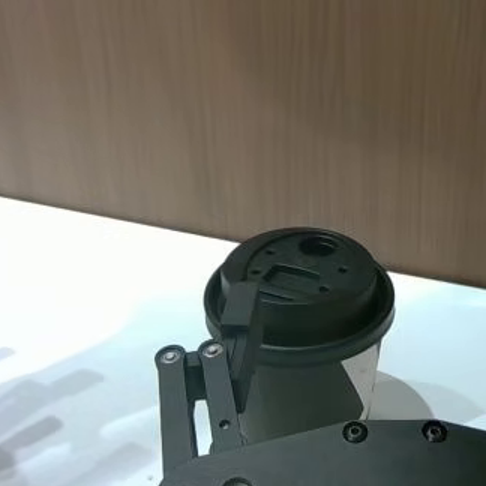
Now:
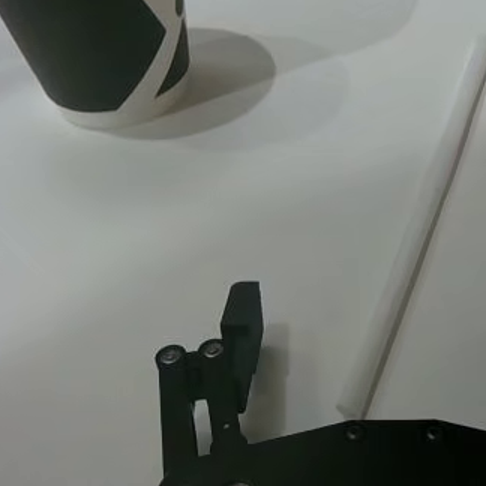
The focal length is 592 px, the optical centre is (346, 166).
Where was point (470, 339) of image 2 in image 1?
out of view
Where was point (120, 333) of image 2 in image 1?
out of view
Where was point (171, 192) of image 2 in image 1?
out of view
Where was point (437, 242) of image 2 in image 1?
out of view
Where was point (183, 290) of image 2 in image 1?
out of view
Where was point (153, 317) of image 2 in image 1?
out of view
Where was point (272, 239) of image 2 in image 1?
out of view
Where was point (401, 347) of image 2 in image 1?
out of view
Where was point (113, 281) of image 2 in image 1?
out of view
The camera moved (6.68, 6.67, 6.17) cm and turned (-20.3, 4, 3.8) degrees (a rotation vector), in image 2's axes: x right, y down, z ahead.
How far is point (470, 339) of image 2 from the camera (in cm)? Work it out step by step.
Match in image 1: out of view, so can't triangulate
Depth by eye ≈ 18.1 cm
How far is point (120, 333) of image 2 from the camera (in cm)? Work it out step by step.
Match in image 1: out of view, so can't triangulate
Depth by eye ≈ 18.1 cm
